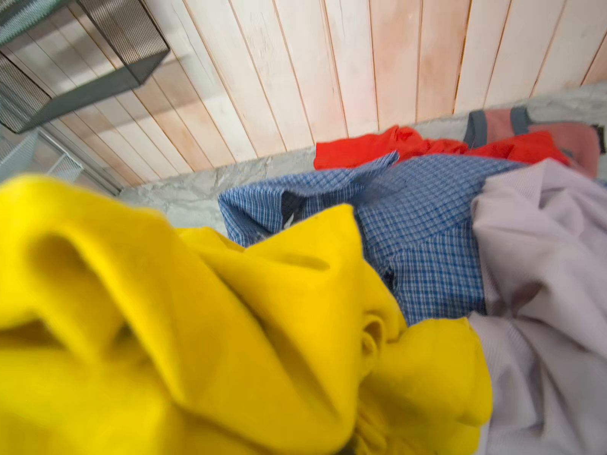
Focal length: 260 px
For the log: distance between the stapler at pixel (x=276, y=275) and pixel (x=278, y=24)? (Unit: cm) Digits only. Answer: not in this picture
What's the distance to the blue checked shirt at pixel (x=422, y=236) from the camera position? (Unit: cm) Digits only. Answer: 26.6
